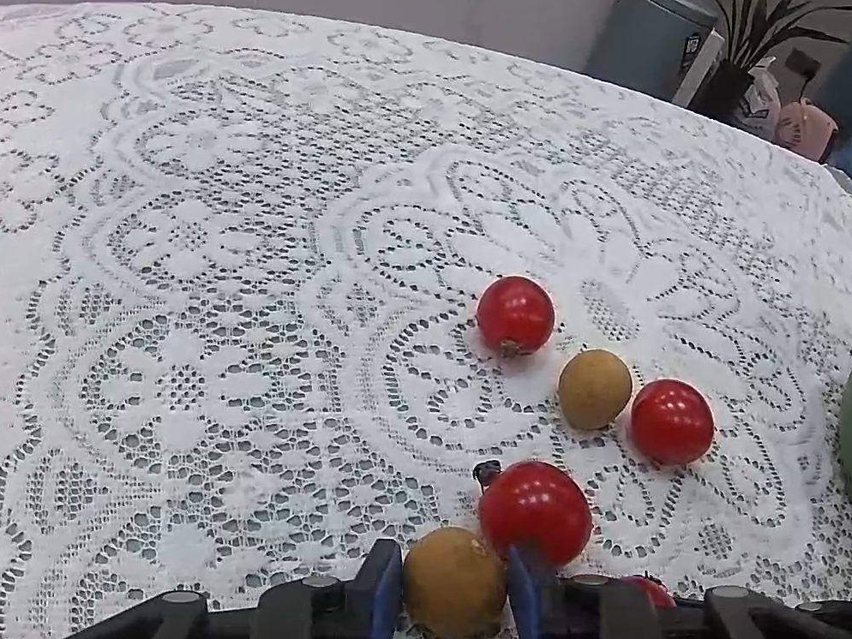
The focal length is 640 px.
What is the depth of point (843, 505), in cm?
25.2
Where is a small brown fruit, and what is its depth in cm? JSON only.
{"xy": [455, 578], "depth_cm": 14.3}
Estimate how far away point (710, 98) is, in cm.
181.7
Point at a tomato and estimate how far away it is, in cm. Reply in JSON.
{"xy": [669, 415], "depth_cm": 21.4}
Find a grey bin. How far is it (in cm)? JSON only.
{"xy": [640, 44], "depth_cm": 138.9}
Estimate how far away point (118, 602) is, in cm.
13.8
